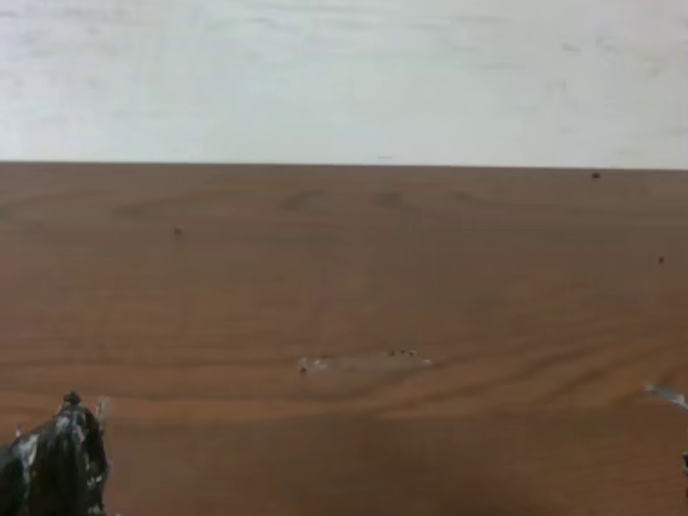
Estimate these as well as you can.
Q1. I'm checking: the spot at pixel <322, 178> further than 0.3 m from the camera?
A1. Yes

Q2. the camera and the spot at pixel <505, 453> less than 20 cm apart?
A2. No

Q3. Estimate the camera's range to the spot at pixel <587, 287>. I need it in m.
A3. 0.439 m

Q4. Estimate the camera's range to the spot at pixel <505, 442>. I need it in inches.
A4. 12.3 in

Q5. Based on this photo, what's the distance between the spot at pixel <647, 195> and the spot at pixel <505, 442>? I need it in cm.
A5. 39.1 cm

